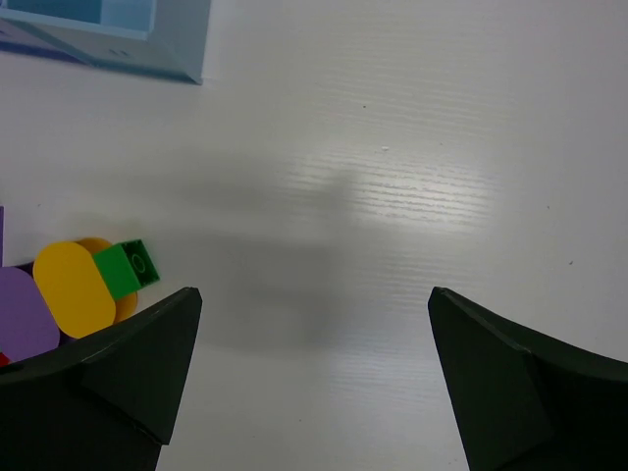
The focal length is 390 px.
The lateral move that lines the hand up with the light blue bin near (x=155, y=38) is 7.6 cm to the left.
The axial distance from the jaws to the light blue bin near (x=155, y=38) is 11.5 cm.
